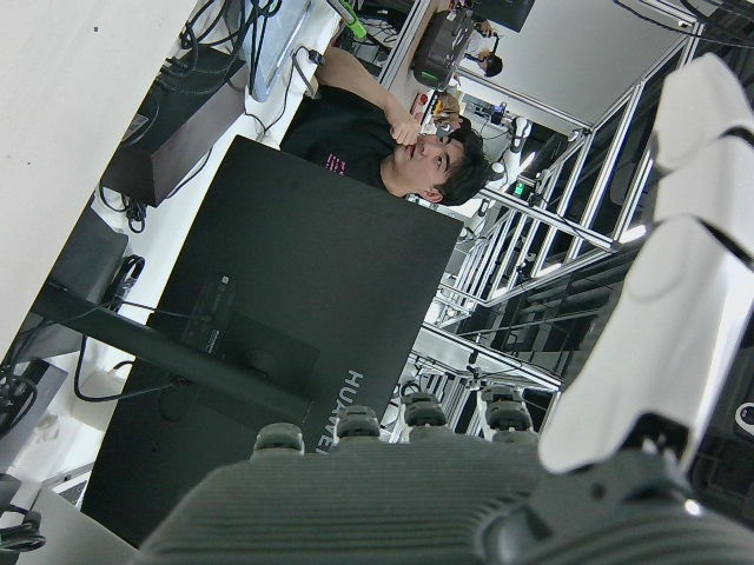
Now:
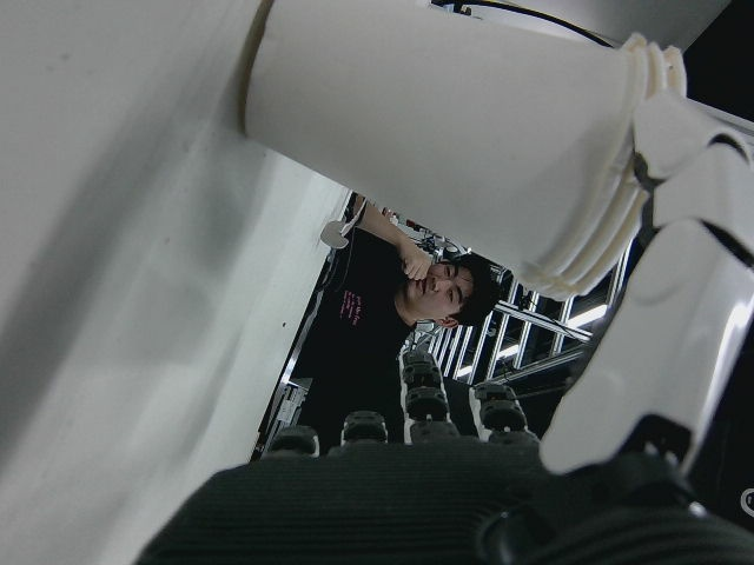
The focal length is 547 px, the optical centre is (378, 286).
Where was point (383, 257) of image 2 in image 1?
[374, 122]
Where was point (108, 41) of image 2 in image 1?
out of view
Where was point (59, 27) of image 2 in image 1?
out of view
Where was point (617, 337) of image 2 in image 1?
on the gripper
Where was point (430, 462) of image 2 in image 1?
on the gripper
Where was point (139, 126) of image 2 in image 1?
out of view
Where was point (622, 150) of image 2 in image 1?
out of view
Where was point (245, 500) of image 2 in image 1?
on the gripper
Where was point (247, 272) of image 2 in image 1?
out of view
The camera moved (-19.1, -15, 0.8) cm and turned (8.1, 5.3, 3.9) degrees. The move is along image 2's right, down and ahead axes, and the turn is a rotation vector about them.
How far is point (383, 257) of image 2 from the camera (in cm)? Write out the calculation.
Same point in image 1: (374, 122)
Lens distortion: small
Corrected for the turn = (374, 122) rotated by (-8.1, -5.3, -3.9) degrees = (316, 205)
Parallax in x = 316 - 383 = -67 px
Pixels from centre = 316 - 378 = -62 px
Depth = (focal length × move right - pixels from centre × move ahead) / parallax = (547 × (-19.1) - (-62) × 0.8) / (-67) = (-10447.7 - (-49.6)) / (-67) = -10398.1 / (-67) = 155.2 cm
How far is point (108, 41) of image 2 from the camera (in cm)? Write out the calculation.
Same point in image 1: out of view, so can't triangulate
Depth by eye ≈ 9.4 cm
